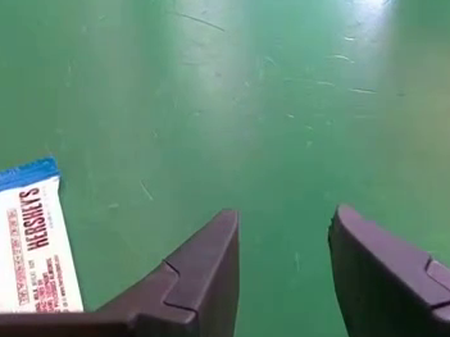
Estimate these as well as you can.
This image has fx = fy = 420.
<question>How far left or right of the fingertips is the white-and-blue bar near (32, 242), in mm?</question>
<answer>Left: 103 mm</answer>
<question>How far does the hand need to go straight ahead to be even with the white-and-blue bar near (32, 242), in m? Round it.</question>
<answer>0.06 m</answer>
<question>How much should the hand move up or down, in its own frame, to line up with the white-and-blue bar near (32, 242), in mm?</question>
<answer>Down: 41 mm</answer>
